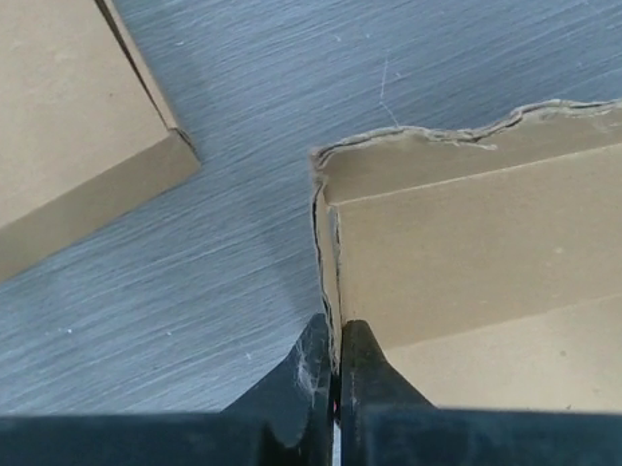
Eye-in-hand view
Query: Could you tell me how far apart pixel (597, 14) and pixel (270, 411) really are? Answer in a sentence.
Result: The 3D distance between pixel (597, 14) and pixel (270, 411) comes to 42.0 centimeters.
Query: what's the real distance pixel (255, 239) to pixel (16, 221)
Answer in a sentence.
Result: The direct distance between pixel (255, 239) and pixel (16, 221) works out to 14.2 centimeters.
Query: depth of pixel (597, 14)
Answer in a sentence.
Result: The distance from the camera to pixel (597, 14) comes out to 38.4 centimeters.
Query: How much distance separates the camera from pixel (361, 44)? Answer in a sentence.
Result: The estimated depth of pixel (361, 44) from the camera is 37.6 centimeters.
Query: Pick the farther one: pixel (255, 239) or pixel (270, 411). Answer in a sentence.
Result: Measured from the camera, the farther of pixel (255, 239) and pixel (270, 411) is pixel (255, 239).
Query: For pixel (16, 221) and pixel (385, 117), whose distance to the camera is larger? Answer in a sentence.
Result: In terms of distance to the camera, between pixel (16, 221) and pixel (385, 117) the larger belongs to pixel (385, 117).
